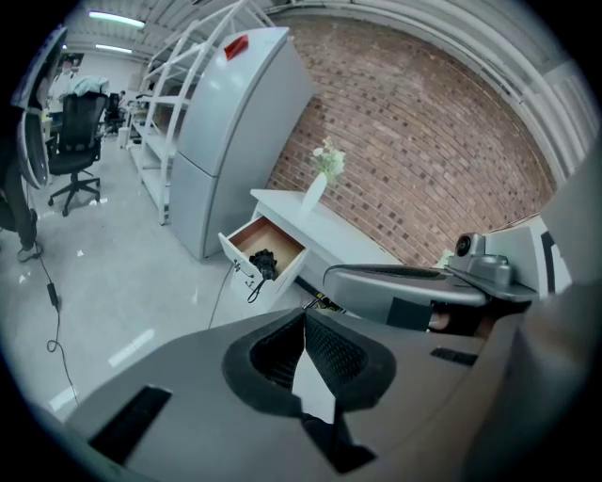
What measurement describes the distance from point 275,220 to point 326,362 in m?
0.603

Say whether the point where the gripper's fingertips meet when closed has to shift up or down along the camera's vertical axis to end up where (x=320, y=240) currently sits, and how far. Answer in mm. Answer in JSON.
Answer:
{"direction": "up", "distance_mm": 49}

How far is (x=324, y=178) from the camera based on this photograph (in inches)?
26.45

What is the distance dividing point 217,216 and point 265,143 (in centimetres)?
56.7

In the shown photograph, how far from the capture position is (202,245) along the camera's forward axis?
880 millimetres

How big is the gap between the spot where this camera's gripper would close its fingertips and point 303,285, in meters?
1.239

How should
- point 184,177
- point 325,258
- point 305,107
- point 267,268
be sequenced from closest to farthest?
1. point 267,268
2. point 325,258
3. point 184,177
4. point 305,107

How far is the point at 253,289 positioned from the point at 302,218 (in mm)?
543

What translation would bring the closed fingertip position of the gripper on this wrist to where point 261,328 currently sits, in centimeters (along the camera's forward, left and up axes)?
(-3.5, 3.2, 0.1)

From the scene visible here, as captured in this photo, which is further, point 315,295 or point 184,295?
point 315,295

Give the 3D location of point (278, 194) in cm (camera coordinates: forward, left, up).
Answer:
(72.1, 12.0, 23.6)

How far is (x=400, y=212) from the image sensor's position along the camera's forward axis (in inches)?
35.29

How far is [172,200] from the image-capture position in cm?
84.5

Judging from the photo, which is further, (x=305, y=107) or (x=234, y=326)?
(x=305, y=107)

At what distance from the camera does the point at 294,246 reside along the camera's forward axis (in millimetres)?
774

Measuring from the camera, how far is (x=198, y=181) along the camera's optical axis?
67.3cm

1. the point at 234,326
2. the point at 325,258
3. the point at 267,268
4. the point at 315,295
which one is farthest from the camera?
the point at 315,295

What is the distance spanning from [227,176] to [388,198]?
1057 millimetres

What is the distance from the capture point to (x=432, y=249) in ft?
2.849

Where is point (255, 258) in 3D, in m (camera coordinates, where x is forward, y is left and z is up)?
(0.481, 0.162, -0.066)

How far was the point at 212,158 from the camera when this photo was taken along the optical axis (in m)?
0.595

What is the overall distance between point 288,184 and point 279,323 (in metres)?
1.172

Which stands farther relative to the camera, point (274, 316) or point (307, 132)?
point (307, 132)

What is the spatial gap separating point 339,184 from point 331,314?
104.3cm

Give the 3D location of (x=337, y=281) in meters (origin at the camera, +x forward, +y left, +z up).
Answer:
(0.096, -0.025, -0.029)

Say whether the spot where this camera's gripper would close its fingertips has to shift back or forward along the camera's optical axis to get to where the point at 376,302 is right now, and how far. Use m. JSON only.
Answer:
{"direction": "back", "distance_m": 0.035}

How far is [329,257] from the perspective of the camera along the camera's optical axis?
0.578 meters
